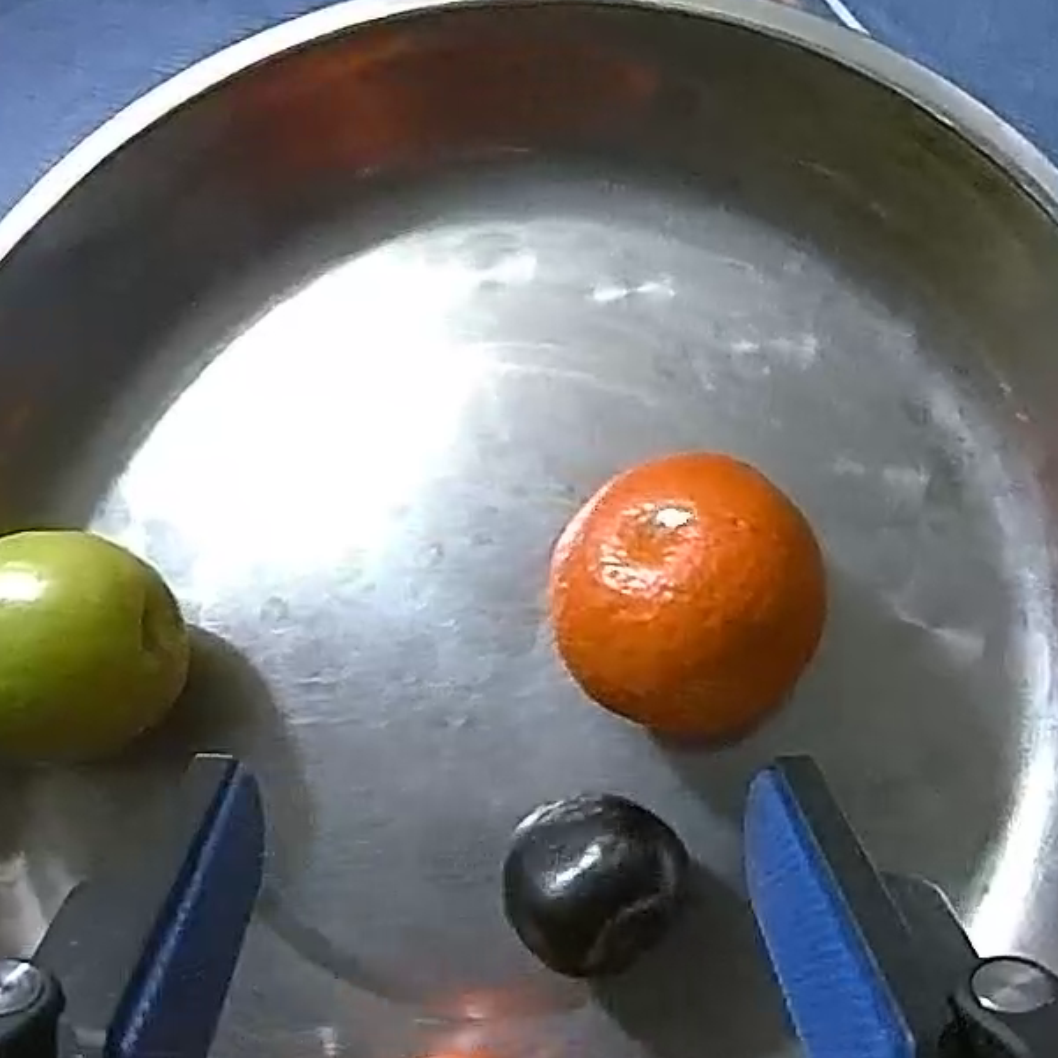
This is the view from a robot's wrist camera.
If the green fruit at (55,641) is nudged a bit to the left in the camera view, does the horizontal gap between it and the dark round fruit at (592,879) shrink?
no
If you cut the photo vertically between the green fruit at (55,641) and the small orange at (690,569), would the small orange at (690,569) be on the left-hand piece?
no
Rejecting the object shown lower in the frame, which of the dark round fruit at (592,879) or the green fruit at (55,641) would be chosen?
the green fruit
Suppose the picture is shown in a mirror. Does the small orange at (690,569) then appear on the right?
no
